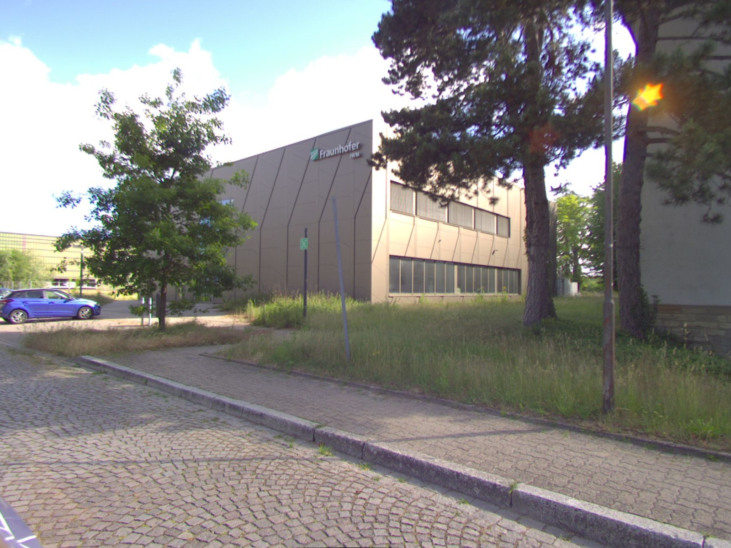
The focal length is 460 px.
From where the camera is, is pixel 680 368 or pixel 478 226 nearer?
pixel 680 368

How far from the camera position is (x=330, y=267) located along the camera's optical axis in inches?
1003

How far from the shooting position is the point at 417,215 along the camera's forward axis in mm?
27317

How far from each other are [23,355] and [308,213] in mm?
17668

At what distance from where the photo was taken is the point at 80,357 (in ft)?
31.3

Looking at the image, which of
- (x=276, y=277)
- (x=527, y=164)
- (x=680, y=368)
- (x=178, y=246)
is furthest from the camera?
(x=276, y=277)

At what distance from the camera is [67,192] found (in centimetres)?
1111

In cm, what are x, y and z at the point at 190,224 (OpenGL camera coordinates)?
(-481, 132, -1238)

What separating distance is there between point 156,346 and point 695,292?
1610 cm

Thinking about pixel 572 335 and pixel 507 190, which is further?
pixel 572 335

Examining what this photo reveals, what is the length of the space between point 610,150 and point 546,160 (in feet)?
12.8

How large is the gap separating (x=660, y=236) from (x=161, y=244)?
15.6 m

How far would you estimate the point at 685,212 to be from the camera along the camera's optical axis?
15.2 meters

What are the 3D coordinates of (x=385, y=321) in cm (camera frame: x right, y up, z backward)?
(76, -176, -1753)

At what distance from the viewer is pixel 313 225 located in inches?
1045

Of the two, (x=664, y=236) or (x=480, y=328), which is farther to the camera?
(x=664, y=236)

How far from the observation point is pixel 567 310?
934 inches

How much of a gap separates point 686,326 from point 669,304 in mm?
819

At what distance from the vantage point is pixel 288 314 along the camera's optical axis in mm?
16537

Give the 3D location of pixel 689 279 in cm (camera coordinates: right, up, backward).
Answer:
(1049, -18, -1509)

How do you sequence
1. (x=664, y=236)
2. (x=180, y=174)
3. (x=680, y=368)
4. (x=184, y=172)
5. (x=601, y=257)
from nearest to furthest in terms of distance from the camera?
(x=680, y=368), (x=184, y=172), (x=180, y=174), (x=664, y=236), (x=601, y=257)

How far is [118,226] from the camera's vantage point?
1144 centimetres

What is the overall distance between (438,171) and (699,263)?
10.2 meters
